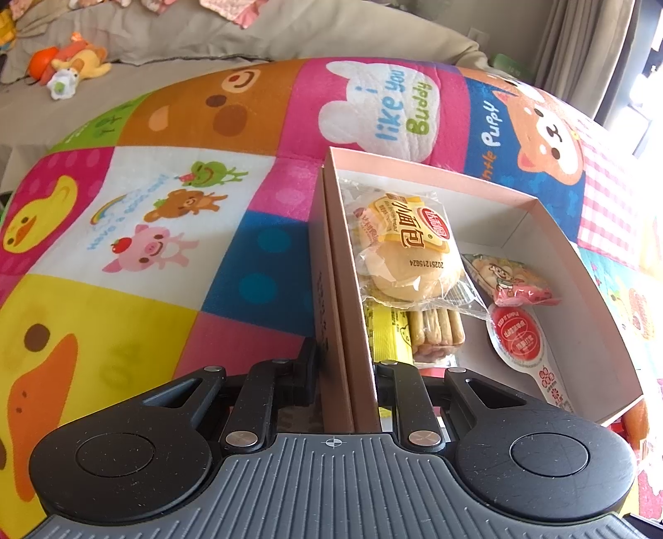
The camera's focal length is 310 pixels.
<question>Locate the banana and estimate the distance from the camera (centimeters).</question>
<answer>Not in frame</answer>
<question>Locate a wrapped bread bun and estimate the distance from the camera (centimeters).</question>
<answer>(406,257), 15.3 cm</answer>
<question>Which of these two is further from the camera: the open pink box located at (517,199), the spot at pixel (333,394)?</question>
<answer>open pink box located at (517,199)</answer>
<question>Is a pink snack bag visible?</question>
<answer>Yes</answer>
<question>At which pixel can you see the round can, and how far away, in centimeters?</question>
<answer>Can't see any round can</answer>
